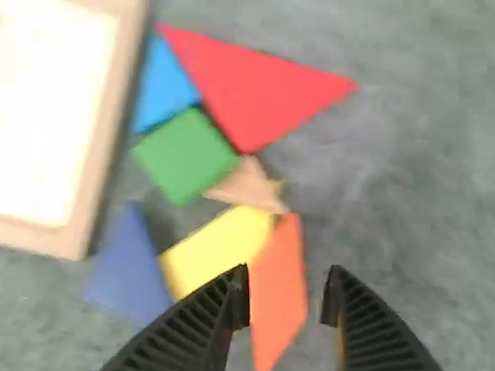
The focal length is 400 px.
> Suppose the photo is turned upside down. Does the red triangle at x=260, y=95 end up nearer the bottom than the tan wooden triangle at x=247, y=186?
Yes.
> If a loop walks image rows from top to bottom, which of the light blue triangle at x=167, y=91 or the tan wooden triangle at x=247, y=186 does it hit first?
The light blue triangle.
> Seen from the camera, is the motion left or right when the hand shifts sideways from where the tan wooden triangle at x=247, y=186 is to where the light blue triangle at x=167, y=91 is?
Left.
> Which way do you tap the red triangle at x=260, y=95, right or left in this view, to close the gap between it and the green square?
Left.
